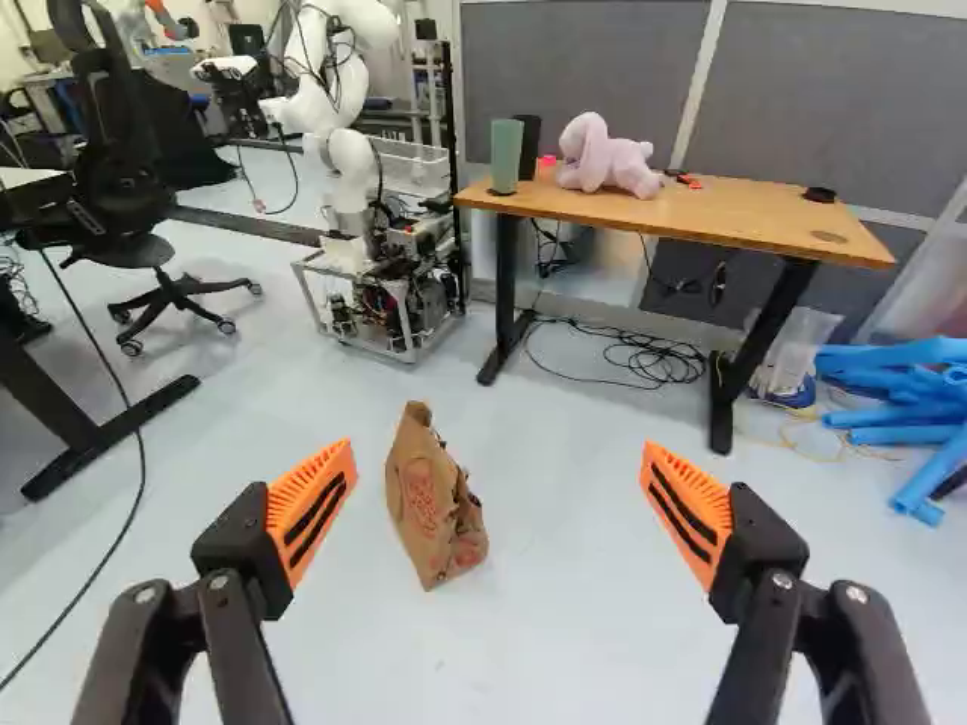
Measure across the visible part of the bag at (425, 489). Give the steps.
Actual size ~ 39.1 cm
Opposite edges: (397, 429), (464, 571)
Size in pixels = sqrt((464 - 397)**2 + (571 - 429)**2) = 157 px
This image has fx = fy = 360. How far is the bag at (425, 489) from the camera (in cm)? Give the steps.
Depth = focal length * actual size / size in pixels = 360 * 39.1 / 157 = 89.7 cm
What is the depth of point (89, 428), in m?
1.125
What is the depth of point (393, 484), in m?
0.990
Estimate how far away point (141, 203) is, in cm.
136.1
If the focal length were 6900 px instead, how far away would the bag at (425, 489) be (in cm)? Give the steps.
Depth = focal length * actual size / size in pixels = 6900 * 39.1 / 157 = 1718.4 cm
